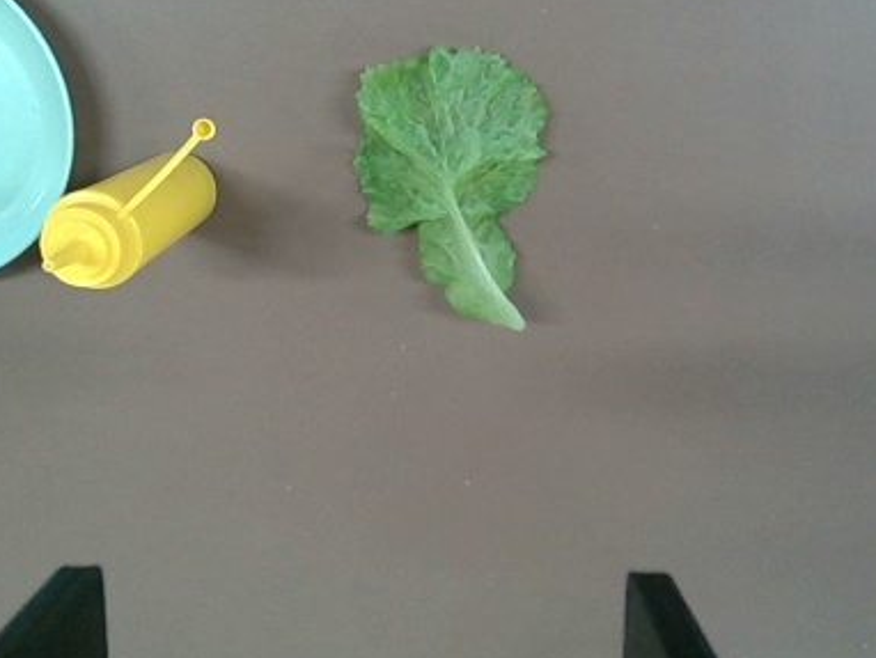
<question>Going sideways from the right border of the picture to the yellow squeeze bottle at (113, 225), would the path cross the leaf's horizontal position?</question>
<answer>yes</answer>
<question>Is a rightward move in the image the correct choice for getting from the leaf to the yellow squeeze bottle at (113, 225)?</question>
<answer>no</answer>
